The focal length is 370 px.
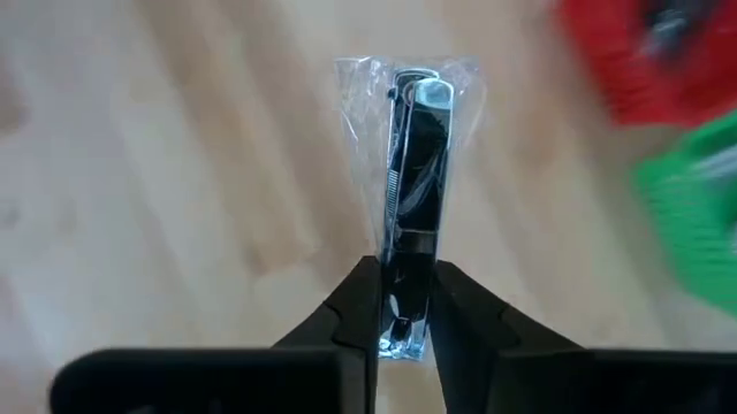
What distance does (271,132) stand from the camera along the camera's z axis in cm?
23.5

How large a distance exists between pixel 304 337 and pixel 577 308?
0.230 m

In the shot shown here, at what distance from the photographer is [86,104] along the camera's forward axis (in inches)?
9.15

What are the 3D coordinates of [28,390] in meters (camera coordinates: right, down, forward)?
(-0.206, 0.110, 0.225)

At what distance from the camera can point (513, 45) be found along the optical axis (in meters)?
0.241

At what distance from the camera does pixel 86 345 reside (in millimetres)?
227

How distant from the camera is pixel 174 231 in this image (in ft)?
0.759

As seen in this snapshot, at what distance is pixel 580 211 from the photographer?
0.239 metres

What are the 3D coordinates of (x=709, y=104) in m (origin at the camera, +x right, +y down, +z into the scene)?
(0.212, -0.065, 0.231)

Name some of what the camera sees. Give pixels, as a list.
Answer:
- clear plastic wrapper (411, 161)

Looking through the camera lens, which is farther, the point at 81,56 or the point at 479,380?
the point at 81,56

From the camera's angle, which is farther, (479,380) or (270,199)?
(270,199)

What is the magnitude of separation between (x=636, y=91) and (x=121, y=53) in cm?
31.1

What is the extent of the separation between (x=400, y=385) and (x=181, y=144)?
0.203 m

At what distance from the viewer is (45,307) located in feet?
0.746

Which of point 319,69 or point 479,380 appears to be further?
point 319,69

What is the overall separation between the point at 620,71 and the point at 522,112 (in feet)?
0.184

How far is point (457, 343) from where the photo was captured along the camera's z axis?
75 mm
